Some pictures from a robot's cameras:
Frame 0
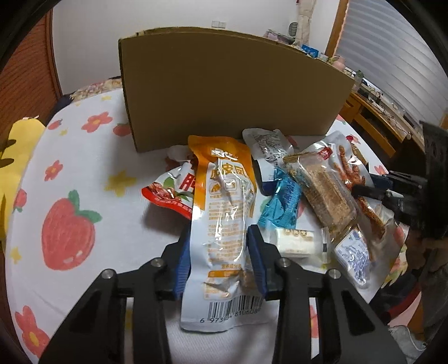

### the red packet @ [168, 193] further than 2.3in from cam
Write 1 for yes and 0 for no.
1

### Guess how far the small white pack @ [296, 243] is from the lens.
4.7in

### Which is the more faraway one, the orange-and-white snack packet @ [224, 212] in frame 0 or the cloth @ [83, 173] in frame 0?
the cloth

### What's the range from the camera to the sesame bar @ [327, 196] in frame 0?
5.7in

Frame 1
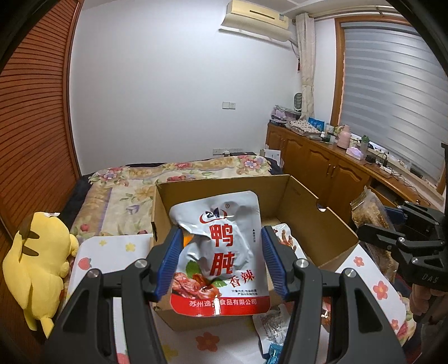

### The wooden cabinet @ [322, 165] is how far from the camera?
56.2in

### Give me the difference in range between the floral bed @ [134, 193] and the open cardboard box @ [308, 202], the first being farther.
24.0in

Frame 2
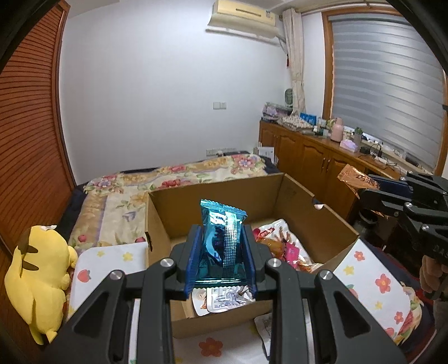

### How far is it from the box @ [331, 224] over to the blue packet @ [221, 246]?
9.8in

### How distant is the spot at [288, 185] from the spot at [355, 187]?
10.3in

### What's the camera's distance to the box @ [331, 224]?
10.3in

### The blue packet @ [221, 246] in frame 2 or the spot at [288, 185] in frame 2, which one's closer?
the blue packet @ [221, 246] in frame 2

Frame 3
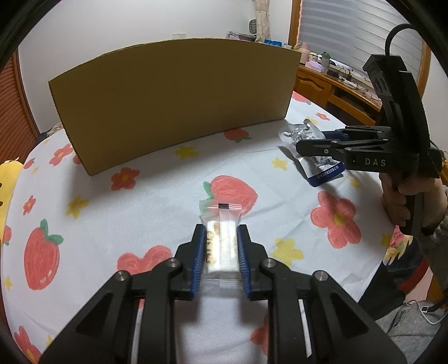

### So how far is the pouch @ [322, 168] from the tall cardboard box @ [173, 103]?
7.0in

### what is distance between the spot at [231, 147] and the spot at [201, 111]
2.2in

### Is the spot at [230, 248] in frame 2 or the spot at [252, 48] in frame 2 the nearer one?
the spot at [230, 248] in frame 2

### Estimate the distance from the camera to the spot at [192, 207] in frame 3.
5.7in

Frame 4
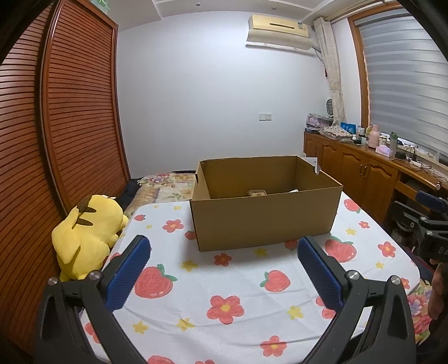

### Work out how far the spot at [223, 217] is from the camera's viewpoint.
11.9in

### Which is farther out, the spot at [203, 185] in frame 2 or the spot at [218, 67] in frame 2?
the spot at [218, 67] in frame 2

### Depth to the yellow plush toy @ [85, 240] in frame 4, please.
18.5in

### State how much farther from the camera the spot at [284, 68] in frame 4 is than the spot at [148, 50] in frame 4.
10.6in

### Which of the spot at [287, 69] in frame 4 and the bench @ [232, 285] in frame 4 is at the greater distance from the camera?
the spot at [287, 69] in frame 4

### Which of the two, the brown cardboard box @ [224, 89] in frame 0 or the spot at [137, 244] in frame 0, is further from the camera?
the brown cardboard box @ [224, 89] in frame 0

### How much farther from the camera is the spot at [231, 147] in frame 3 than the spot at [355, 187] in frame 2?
3.4in

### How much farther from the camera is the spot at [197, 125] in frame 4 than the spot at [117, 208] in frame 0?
76.7in

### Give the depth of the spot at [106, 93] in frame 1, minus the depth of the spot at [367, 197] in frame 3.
47.3in

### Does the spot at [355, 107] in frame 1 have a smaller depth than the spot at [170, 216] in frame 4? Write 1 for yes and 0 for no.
0

